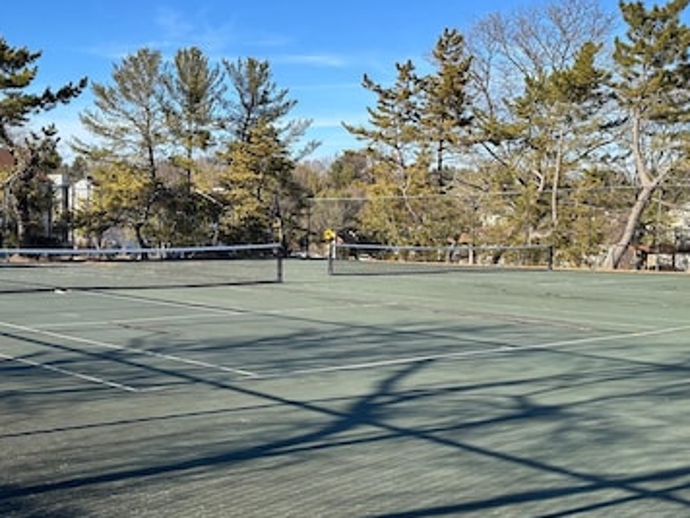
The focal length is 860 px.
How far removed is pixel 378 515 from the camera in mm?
4108

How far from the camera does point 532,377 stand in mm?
8097

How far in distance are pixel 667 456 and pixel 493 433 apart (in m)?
1.05

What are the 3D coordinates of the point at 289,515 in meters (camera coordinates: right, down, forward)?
(-0.26, 1.20, 4.05)

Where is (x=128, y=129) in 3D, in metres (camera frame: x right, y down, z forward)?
(-9.84, -5.92, 38.24)

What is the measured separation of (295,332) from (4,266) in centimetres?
2021

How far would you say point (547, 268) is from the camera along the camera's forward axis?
3071 cm

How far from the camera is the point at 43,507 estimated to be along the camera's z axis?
400 cm

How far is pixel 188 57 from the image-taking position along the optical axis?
3862 centimetres

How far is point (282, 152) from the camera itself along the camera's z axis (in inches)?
1569

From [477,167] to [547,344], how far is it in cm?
2767

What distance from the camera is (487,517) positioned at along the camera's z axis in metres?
4.16

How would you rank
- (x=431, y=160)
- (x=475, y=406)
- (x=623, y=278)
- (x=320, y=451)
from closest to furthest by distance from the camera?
(x=320, y=451), (x=475, y=406), (x=623, y=278), (x=431, y=160)

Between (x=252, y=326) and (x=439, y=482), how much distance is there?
746cm

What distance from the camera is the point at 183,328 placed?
11551 millimetres

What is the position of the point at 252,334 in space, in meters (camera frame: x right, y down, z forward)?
(-1.20, 0.98, 11.05)

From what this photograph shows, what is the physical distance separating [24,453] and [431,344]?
6103mm

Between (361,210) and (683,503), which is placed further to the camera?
(361,210)

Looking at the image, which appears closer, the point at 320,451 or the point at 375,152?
the point at 320,451

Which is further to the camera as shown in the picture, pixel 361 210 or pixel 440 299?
pixel 361 210

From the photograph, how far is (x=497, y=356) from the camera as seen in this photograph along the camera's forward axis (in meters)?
9.46

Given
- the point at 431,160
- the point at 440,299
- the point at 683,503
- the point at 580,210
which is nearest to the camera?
the point at 683,503

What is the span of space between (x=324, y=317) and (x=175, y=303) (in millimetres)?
3432
